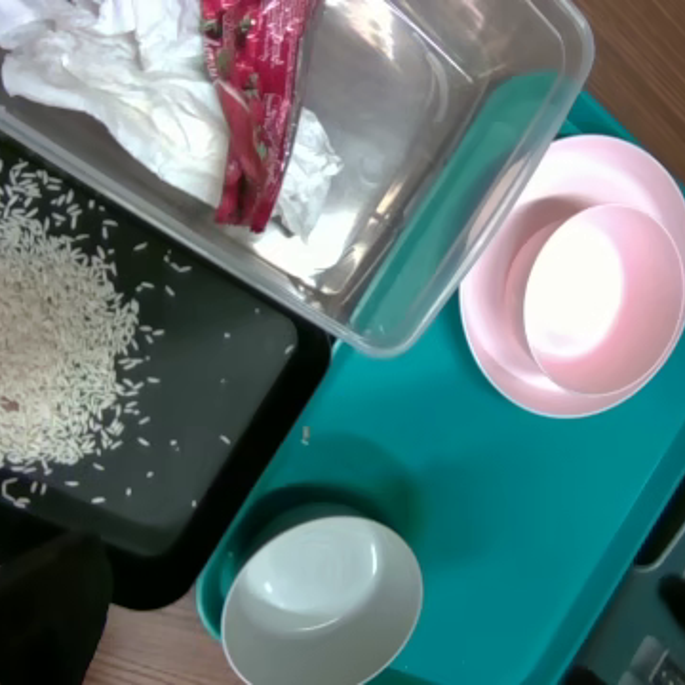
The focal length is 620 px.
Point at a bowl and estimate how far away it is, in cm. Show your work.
Location: (606, 311)
Edge pixels: (604, 206), (604, 392)
Apparent size = 392 - 206 = 186 px
Real size ≈ 13.0 cm
Distance from the camera = focal length · real size / apparent size = 620 · 13.0 / 186 = 43.3 cm
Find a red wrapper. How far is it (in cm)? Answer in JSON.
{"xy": [255, 29], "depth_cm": 28.4}
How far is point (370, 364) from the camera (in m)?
0.390
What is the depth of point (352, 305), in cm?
36.6
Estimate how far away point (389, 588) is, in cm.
40.2
